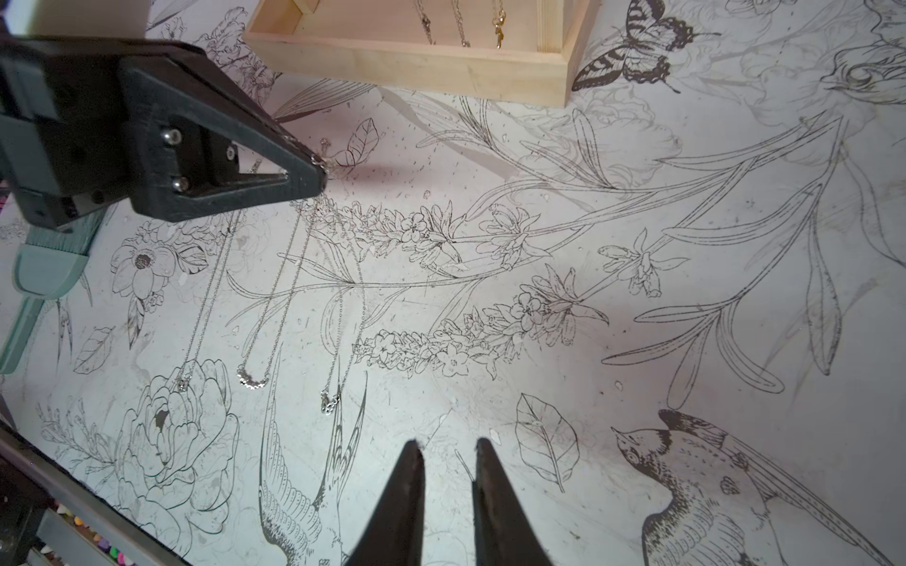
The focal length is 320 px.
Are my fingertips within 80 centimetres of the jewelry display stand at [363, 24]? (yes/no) yes
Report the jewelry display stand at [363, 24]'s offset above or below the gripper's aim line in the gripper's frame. up by 15.5 centimetres
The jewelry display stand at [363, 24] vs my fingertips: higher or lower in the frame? higher
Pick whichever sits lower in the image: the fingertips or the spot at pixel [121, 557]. the spot at pixel [121, 557]
